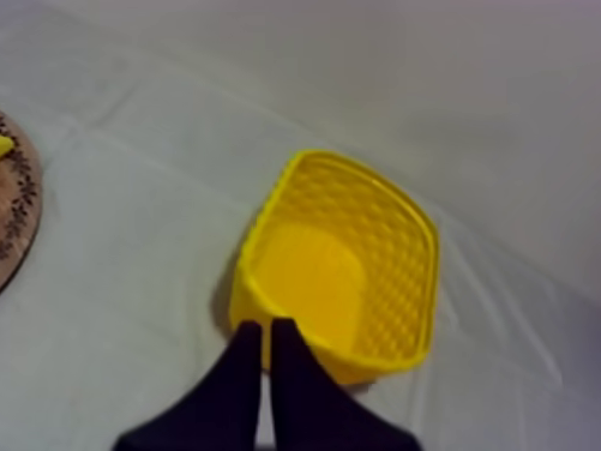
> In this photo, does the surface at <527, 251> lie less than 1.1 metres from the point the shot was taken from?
Yes.
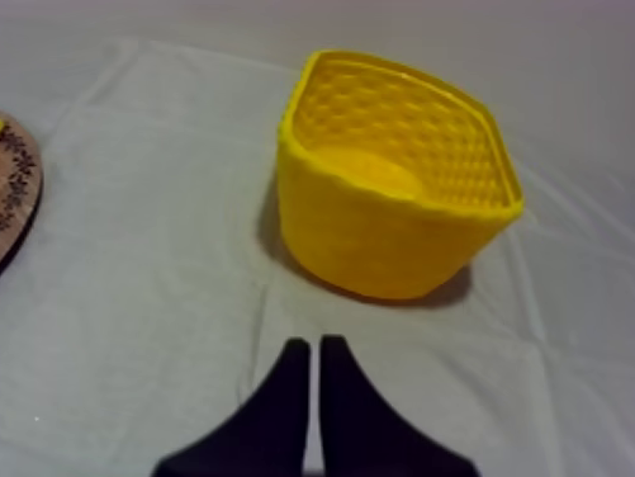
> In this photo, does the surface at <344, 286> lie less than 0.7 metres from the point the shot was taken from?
Yes.
